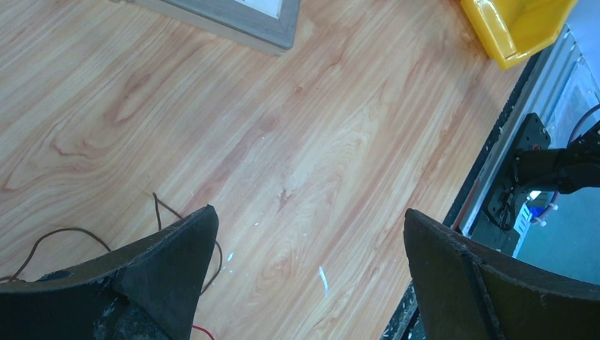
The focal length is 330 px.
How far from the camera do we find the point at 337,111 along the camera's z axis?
35.9cm

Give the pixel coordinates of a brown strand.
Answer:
(158, 212)

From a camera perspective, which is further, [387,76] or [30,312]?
[387,76]

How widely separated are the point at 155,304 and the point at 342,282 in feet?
0.96

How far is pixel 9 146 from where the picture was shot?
0.772ft

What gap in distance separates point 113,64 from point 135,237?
13.8cm

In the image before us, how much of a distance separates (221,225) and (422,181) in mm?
257

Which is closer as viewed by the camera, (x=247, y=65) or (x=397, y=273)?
(x=247, y=65)

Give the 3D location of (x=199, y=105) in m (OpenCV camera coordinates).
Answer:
(-0.088, -0.057, 0.294)

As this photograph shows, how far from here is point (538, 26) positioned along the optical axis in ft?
1.45

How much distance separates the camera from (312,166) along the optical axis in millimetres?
343

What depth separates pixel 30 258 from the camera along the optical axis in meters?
0.24

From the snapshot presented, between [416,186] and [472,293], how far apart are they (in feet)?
1.12

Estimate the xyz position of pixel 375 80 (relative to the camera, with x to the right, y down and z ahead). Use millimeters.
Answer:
(89, -105, 384)

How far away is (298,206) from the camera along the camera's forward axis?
33.5 centimetres

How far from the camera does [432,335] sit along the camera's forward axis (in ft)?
0.36

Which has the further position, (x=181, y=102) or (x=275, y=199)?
(x=275, y=199)

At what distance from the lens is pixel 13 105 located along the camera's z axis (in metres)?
0.24
